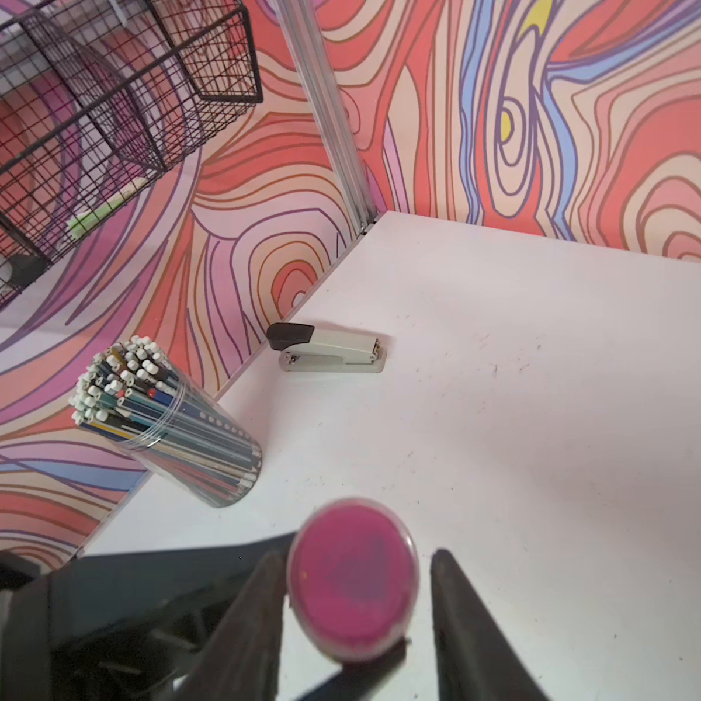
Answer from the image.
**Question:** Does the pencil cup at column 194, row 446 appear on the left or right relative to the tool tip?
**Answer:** left

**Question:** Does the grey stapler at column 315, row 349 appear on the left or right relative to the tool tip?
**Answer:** left

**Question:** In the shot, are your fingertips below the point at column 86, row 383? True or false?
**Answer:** true

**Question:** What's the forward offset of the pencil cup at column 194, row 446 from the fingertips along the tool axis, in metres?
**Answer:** 0.235

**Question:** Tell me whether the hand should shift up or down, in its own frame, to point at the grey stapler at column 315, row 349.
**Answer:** down

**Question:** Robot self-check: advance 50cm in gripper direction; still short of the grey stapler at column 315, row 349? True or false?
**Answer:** false

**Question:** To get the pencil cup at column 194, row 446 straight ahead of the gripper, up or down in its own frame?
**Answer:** down

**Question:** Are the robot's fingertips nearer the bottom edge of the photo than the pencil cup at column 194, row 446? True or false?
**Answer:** true

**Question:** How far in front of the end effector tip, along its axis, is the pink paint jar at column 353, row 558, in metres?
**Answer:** 0.007

